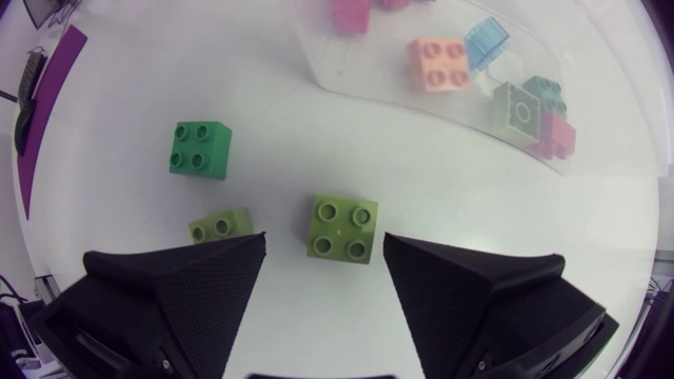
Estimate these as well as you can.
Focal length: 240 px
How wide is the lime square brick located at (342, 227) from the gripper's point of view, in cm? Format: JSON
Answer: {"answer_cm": 3.1}
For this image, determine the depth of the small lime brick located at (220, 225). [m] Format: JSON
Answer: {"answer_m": 0.116}
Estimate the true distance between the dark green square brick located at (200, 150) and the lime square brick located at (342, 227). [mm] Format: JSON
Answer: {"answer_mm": 88}
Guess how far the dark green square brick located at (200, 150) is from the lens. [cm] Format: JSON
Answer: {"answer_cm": 12.0}
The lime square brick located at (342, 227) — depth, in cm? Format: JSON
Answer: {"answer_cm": 11.2}
